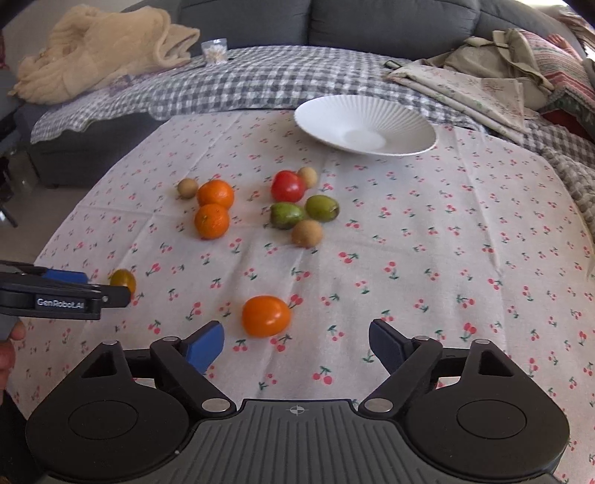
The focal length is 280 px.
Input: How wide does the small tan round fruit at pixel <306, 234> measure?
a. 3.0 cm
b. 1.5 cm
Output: a
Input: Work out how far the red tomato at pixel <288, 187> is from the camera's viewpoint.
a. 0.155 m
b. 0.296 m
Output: b
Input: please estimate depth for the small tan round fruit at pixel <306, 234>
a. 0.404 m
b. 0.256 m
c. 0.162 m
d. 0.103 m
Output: b
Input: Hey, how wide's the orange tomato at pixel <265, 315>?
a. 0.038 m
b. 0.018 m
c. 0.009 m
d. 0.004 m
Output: a
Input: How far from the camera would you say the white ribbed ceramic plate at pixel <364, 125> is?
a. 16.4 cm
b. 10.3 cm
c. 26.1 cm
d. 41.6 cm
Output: d
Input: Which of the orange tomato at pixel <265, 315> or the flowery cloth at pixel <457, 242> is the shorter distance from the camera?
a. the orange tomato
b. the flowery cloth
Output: a
